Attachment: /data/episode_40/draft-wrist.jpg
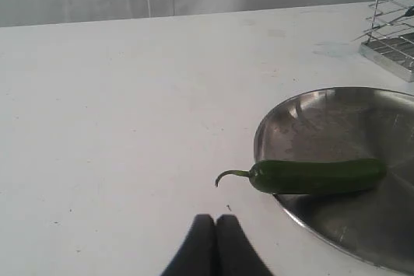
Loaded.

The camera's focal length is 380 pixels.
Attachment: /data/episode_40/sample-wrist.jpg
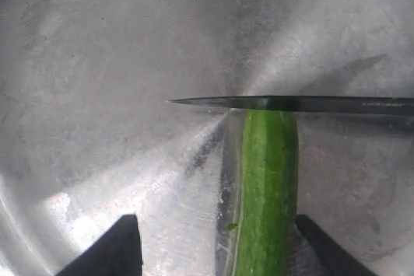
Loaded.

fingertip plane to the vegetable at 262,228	0.03 metres
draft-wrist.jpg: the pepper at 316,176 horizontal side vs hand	right
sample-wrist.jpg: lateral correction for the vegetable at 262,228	right
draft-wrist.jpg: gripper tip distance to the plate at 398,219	0.25 metres
